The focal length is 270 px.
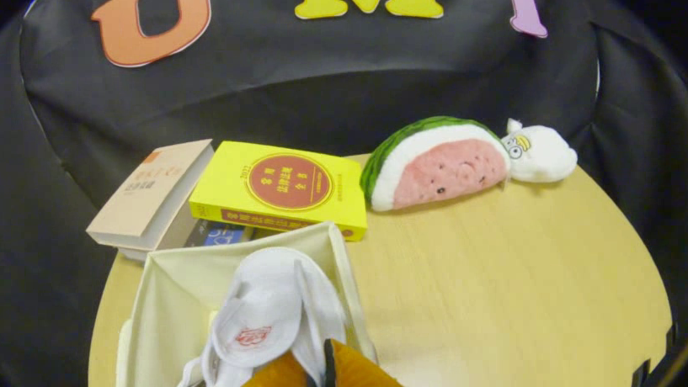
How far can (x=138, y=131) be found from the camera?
535mm

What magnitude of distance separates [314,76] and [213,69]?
9.33 inches

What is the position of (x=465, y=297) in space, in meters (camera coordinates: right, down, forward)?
(0.171, 0.159, 0.322)

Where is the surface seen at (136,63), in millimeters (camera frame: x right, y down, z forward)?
(-482, -387, 427)

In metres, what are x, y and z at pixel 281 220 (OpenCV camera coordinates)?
(-0.087, 0.042, 0.372)

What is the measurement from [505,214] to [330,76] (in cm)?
50.8

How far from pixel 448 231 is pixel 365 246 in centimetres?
14.5

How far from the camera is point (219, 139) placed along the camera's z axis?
619 mm

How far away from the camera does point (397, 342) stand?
27.9 cm

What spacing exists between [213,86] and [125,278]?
1.696 feet

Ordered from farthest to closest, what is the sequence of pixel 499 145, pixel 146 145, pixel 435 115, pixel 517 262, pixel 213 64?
pixel 435 115 → pixel 146 145 → pixel 213 64 → pixel 499 145 → pixel 517 262

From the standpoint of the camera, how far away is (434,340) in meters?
0.28

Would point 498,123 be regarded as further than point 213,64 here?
Yes

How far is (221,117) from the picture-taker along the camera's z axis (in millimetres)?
587

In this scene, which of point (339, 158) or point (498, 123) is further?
point (498, 123)

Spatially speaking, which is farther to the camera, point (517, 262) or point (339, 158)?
point (339, 158)

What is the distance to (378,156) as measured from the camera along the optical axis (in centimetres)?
44.1

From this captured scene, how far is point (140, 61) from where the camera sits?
428 mm

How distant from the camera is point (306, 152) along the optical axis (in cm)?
48.8

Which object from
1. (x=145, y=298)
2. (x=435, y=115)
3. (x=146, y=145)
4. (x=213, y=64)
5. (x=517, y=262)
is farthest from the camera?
(x=435, y=115)

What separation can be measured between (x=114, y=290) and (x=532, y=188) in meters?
0.91

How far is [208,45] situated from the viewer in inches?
18.42

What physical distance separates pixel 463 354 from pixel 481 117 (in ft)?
2.42
